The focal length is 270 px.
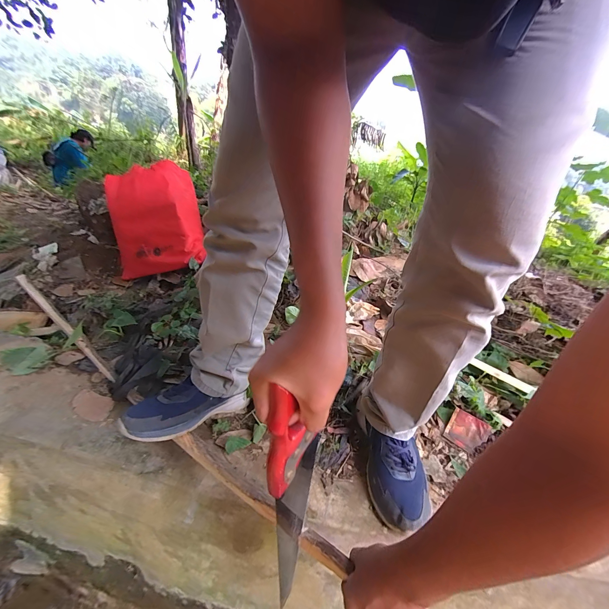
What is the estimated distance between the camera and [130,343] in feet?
2.59

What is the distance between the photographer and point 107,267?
3.917 feet

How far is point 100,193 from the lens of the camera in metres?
1.28

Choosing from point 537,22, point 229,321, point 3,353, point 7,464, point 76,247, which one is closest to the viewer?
point 537,22

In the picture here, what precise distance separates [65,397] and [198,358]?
366 mm

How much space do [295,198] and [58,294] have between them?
4.228ft

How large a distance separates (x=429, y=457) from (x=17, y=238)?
7.063 ft

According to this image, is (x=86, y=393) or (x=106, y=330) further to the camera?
(x=106, y=330)

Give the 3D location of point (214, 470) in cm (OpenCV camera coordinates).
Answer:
(-16.2, 29.8, 48.7)

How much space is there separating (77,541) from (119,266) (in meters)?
0.96

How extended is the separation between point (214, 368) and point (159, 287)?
0.70 m

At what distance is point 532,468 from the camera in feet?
0.66

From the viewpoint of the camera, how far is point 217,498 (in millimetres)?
496

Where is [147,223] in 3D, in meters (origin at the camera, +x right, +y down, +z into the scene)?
(-0.628, -0.325, 1.083)

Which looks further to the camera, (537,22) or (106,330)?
(106,330)

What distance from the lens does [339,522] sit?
492 millimetres

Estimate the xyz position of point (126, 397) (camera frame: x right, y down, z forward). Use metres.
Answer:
(-0.415, 0.216, 0.631)

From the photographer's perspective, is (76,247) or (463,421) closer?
(463,421)

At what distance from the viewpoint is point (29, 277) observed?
1.12 meters

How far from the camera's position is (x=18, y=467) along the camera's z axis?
56.6 cm

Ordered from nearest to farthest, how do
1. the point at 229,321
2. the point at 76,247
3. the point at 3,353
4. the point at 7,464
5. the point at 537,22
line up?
the point at 537,22, the point at 229,321, the point at 7,464, the point at 3,353, the point at 76,247

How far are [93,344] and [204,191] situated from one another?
105.1 centimetres

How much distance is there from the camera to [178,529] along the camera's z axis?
0.53 metres
